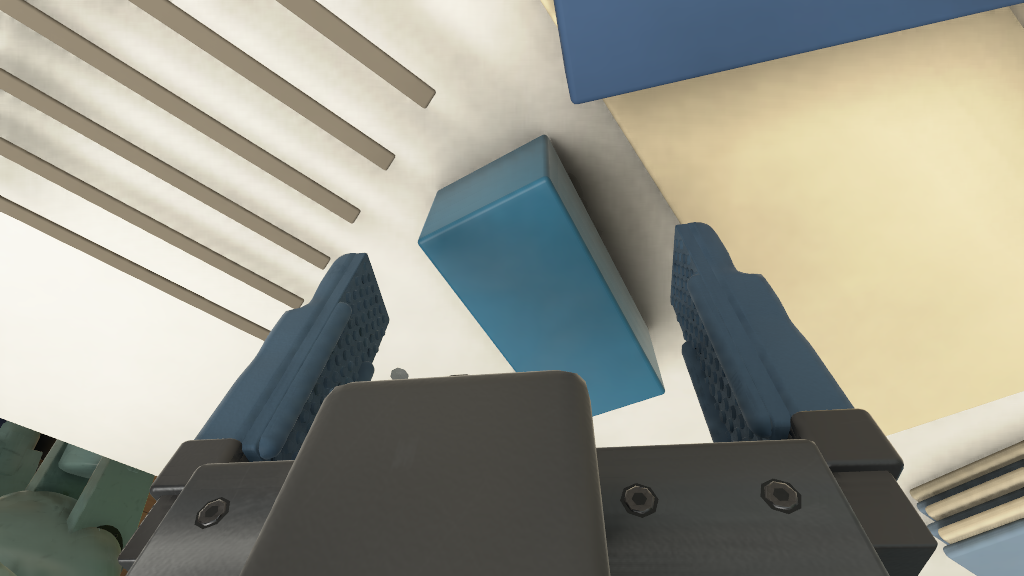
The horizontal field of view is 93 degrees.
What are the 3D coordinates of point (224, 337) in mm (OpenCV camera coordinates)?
(-177, 30, 301)

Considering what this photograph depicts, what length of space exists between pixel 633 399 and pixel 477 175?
0.437ft

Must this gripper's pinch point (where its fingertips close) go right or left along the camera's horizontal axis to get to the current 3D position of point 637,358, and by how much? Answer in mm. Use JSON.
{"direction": "right", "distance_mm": 56}

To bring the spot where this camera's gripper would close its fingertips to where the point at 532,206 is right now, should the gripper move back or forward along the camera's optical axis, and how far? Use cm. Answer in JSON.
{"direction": "forward", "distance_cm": 2.7}

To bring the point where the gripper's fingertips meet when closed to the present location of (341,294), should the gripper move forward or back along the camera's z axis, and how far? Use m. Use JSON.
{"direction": "back", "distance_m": 0.022}

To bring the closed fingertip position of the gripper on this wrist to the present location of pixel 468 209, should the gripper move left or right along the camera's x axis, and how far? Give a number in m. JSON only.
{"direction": "left", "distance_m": 0.020}

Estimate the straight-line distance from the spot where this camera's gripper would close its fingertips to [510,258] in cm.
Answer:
4.2

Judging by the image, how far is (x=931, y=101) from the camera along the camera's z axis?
181mm

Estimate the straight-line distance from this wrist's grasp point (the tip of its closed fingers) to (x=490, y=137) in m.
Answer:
0.091

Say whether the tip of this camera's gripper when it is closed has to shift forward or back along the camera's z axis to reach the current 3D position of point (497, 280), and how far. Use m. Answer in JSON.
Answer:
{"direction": "forward", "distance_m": 0.048}

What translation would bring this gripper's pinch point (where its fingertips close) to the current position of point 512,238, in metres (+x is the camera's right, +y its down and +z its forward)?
(-0.003, -0.016, 0.036)

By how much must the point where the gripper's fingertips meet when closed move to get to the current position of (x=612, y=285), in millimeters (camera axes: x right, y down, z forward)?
(42, 3, 60)

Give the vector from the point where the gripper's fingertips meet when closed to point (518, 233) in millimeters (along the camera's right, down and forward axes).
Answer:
(0, -17, 34)

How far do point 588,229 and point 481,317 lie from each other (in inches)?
2.44

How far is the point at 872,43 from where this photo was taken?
17.1 centimetres

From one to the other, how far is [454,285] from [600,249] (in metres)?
0.071

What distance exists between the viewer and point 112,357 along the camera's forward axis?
316 millimetres

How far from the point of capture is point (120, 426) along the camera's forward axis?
35.8cm

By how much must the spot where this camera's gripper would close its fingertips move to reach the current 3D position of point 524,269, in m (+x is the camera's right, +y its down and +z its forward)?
(0.002, -0.004, 0.044)

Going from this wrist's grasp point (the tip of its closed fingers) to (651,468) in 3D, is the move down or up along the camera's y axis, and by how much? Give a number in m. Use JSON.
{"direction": "down", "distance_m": 0.029}
